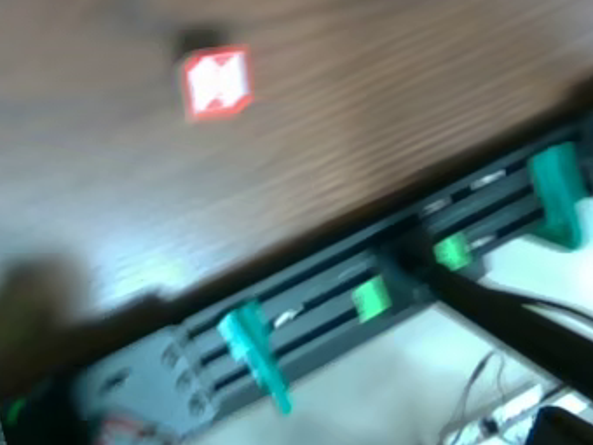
Width-wise, the red-bordered block at (x=213, y=72) comes in at 3 cm.
The range from the camera to the green block at (x=368, y=295) is 36 cm.
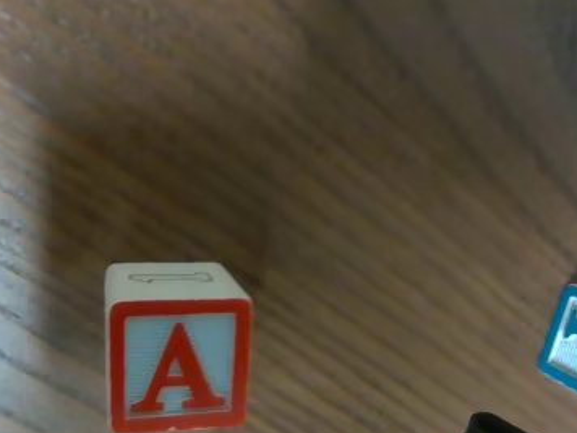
Width-wise, the block at (x=180, y=310) comes in at 3 cm.
The range from the camera to the block at (x=180, y=310) is 11 cm.
